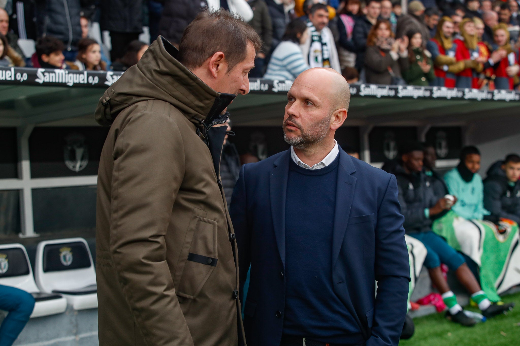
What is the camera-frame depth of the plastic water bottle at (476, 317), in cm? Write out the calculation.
Opposite edges: (466, 309), (484, 321)
Actual size across the line of sight ≈ 21.6 cm
Size in pixels = √((484 − 466)² + (321 − 309)²) = 22 px
Focal length ≈ 520 px
Distance = focal length × actual size ÷ size in pixels = 520 × 21.6 ÷ 22 = 510.5 cm
